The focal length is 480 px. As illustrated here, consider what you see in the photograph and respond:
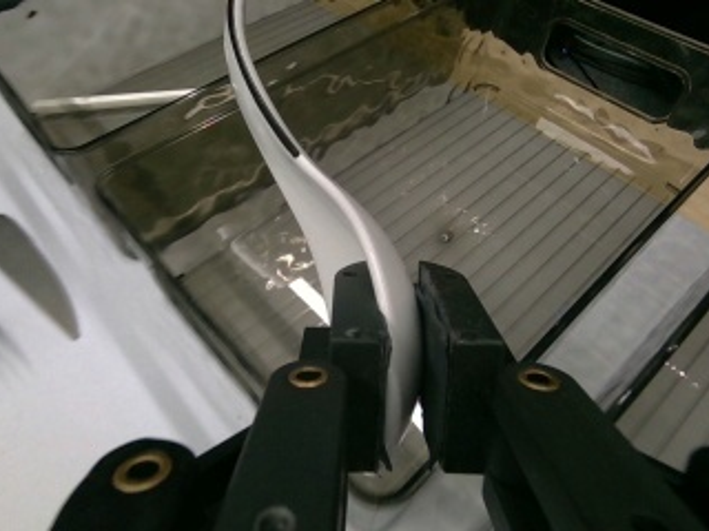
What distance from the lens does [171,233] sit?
0.819 feet

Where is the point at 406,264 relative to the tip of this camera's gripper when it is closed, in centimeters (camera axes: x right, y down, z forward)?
(1.9, -0.7, 13.3)

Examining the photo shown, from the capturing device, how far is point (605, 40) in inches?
10.39

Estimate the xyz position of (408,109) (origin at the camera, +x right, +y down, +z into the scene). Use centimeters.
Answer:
(3.4, -9.8, 30.3)

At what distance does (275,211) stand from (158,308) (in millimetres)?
80

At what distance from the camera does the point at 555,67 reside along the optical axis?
0.29 metres

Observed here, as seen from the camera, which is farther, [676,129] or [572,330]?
[676,129]

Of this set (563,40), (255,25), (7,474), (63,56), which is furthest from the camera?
(255,25)

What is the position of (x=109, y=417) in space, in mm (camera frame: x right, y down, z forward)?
(-104, 64, 202)

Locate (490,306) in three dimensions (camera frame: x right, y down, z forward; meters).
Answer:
(0.065, 0.020, 0.232)

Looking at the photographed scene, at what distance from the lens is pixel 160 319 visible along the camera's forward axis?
22.8cm

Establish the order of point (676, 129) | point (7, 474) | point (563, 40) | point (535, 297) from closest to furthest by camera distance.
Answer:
point (7, 474) → point (535, 297) → point (676, 129) → point (563, 40)

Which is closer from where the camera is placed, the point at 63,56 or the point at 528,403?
the point at 528,403

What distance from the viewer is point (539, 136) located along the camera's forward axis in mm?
303

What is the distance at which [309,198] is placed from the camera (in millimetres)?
125

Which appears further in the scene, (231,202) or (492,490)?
(231,202)

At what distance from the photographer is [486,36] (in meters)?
0.31

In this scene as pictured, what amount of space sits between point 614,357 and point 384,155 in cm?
16.4

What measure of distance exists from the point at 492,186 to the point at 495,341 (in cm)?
21.9

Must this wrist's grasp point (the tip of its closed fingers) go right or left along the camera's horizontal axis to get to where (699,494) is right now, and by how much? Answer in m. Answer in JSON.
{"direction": "right", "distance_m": 0.031}

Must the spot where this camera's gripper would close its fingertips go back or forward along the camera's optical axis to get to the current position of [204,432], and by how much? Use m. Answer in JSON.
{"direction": "forward", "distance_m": 0.086}

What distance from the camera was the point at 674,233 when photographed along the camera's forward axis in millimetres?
258

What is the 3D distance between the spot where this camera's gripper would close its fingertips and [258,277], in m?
0.14

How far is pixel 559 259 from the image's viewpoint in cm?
24.8

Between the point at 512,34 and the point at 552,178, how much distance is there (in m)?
0.10

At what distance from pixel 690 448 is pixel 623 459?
0.600 ft

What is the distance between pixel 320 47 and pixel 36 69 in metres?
0.19
